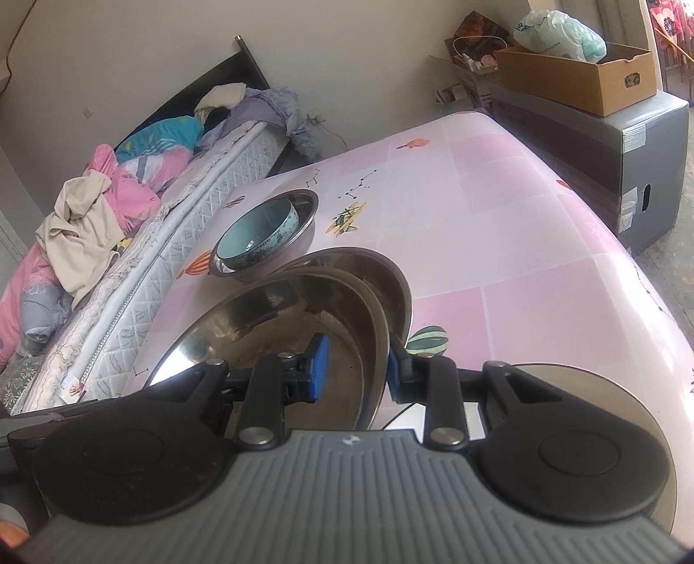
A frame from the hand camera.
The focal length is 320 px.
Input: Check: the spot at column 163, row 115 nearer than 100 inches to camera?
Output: Yes.
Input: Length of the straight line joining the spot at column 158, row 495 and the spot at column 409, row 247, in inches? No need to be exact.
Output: About 12 inches.
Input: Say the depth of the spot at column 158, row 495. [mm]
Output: About 34 millimetres.
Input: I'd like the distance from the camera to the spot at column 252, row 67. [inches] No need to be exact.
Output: About 63 inches.
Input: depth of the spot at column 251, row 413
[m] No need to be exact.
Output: About 0.06 metres.
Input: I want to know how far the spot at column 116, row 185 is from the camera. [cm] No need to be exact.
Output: About 93 centimetres.
